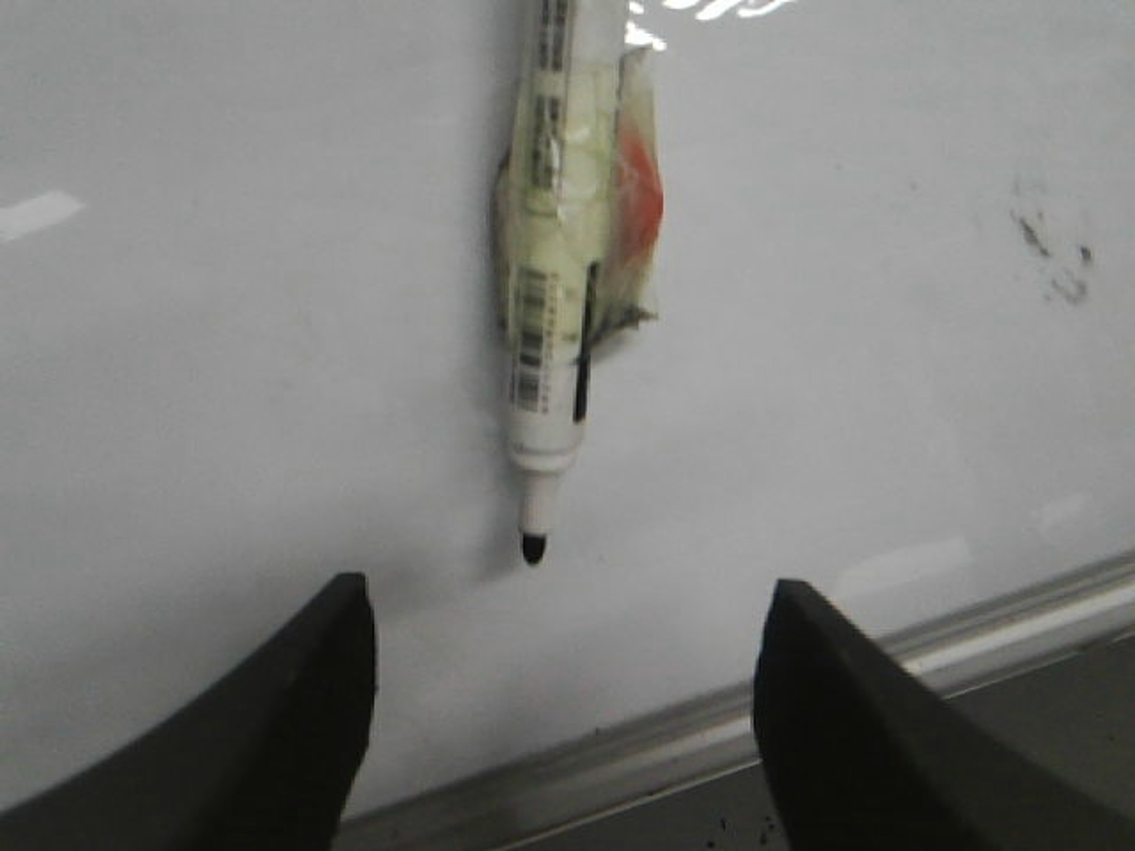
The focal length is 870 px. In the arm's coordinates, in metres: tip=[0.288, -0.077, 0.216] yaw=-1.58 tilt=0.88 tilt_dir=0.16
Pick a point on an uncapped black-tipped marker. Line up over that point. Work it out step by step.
Uncapped black-tipped marker: pixel (547, 320)
Spot straight below the gripper: (636, 745)
Offset right in the picture ≈ -0.004 m
Offset up in the picture ≈ 0.051 m
Picture right, in the arm's axes = (cos(yaw), sin(yaw)) = (cos(-1.58), sin(-1.58)) = (-0.009, -1.000)
Picture up, in the arm's axes = (-sin(yaw), cos(yaw)) = (1.000, -0.009)
Move = offset right × picture right + offset up × picture up = -0.004 × (-0.009, -1.000) + 0.051 × (1.000, -0.009) = (0.051, 0.004) m
Target = tip + move = (0.288, -0.077) + (0.051, 0.004) = (0.339, -0.073) m
Distance to move = √(0.051² + 0.004²) = 0.051 m
Lined up before the move (within 0.02 m)? 0.051 ≥ 0.02, so no
